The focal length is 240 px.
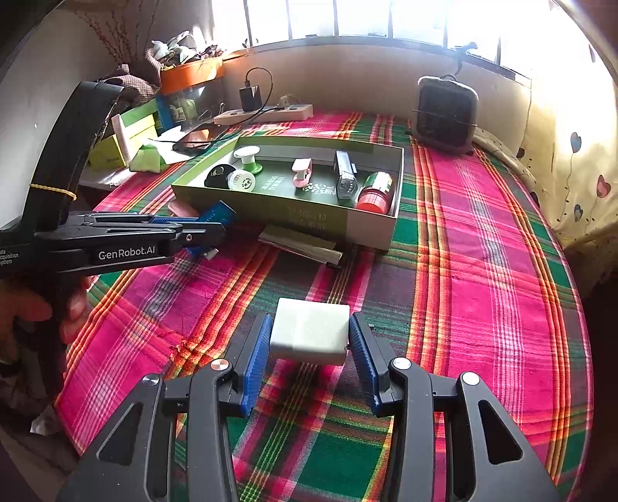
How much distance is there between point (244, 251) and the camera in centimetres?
20.5

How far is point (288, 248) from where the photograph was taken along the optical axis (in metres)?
0.193

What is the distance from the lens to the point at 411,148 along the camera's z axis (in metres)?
0.345

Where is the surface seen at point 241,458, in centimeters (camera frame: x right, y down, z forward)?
(-3.7, 11.2, 9.5)

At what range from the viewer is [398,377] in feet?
0.235

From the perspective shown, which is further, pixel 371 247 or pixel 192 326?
pixel 371 247

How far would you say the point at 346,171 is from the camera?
0.230 m

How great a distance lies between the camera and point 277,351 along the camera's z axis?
11.5cm

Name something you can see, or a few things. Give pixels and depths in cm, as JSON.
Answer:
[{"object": "pink-green plaid cloth", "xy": [483, 270], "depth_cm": 16.9}, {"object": "white charger block", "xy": [309, 331], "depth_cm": 11.8}]

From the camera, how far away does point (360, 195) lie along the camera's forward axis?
20.7 centimetres

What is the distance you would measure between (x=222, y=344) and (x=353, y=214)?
0.135 metres

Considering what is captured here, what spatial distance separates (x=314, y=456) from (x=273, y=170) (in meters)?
0.306

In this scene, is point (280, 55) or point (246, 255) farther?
point (280, 55)

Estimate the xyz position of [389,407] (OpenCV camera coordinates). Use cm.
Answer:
(2.7, 4.9, 6.4)

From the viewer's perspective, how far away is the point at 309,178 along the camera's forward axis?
0.261m

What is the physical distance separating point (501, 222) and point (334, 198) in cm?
20.7

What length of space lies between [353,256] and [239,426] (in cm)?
15.1

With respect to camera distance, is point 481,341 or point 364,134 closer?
point 481,341
